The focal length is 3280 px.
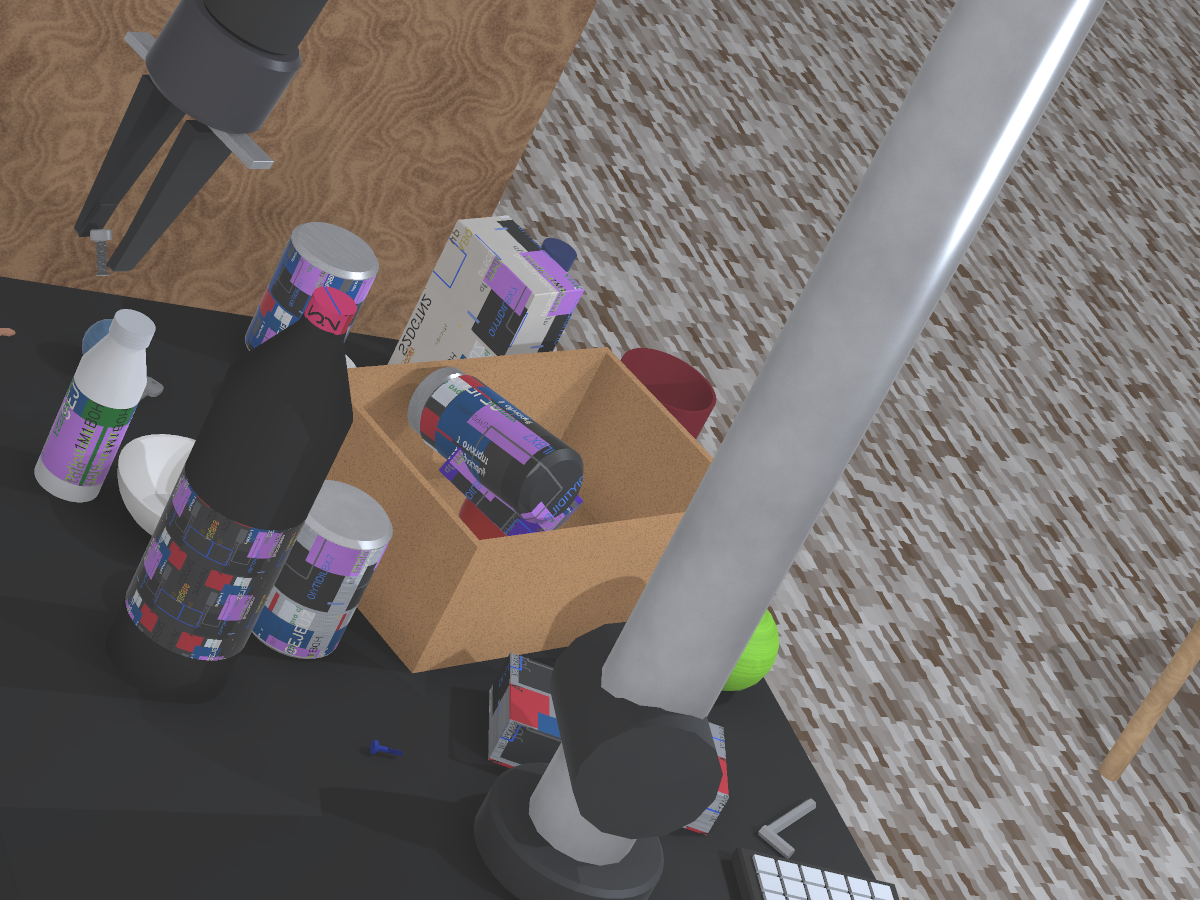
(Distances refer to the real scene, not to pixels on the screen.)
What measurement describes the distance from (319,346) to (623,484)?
0.55 m

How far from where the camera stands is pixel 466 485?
7.938ft

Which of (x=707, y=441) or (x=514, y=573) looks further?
(x=707, y=441)

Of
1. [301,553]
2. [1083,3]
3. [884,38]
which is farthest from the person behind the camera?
[884,38]

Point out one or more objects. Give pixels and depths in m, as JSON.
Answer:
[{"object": "bottle", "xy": [237, 508], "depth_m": 2.127}]

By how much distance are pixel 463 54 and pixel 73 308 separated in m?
0.52

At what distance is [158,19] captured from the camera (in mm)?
2773

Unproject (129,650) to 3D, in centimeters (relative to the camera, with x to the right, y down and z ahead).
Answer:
(-31.6, 13.5, 220.2)

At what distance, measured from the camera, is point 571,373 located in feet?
8.51

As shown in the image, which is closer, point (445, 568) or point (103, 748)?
point (103, 748)

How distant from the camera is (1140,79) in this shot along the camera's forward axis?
19.854ft

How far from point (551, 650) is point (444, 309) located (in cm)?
31.6

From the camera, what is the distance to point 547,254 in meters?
2.60

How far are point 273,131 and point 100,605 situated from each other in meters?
0.74

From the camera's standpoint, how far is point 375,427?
2.37 metres

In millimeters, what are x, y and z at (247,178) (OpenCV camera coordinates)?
(-313, -241, 2913)

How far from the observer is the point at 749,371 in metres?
4.47

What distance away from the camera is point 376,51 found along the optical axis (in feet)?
9.43
